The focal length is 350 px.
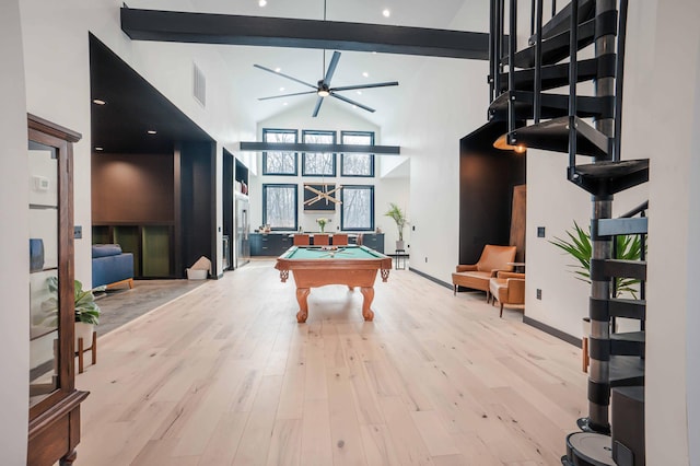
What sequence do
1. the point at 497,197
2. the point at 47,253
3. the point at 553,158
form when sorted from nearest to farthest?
the point at 47,253 < the point at 553,158 < the point at 497,197

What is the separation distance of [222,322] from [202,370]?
4.67 ft

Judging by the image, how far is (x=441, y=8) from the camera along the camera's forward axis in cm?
557

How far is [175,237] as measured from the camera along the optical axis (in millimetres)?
7055

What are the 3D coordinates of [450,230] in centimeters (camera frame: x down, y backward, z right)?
(-5, -626, 179)

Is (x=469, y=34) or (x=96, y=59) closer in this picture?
(x=96, y=59)

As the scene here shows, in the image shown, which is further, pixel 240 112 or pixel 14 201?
pixel 240 112

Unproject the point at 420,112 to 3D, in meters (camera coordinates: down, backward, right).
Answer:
(-2.76, -7.98, 1.61)

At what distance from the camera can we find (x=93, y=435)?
5.99ft

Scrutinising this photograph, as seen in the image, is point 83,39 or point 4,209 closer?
point 4,209

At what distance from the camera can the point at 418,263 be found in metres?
8.14

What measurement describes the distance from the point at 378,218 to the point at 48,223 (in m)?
11.3

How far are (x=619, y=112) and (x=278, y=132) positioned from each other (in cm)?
1149

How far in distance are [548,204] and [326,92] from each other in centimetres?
440

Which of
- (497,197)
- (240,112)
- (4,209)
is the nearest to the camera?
(4,209)

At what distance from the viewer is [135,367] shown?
273 centimetres

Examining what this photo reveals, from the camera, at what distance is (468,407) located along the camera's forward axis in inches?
83.2

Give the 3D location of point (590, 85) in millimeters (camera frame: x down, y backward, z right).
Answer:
(-1296, -3076, 2115)

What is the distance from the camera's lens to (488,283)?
4.86 metres

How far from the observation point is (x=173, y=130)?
20.1 ft

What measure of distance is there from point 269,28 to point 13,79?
136 inches

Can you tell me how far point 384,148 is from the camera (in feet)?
31.7

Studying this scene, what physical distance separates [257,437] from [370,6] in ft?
20.8
